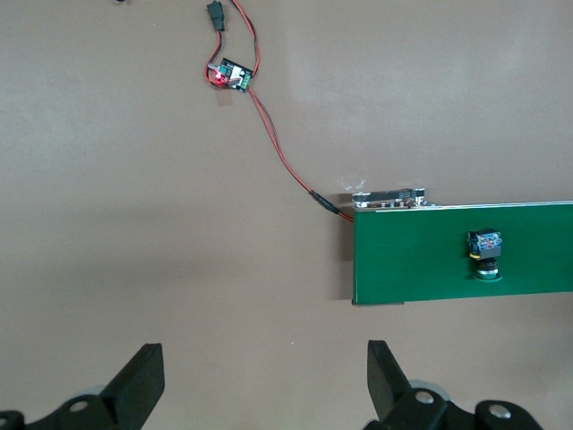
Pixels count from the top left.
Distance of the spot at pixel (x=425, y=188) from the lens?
587 mm

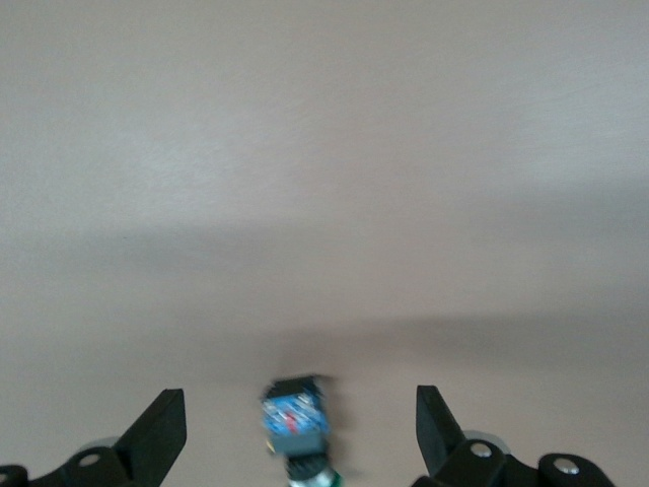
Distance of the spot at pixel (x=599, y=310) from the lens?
236 mm

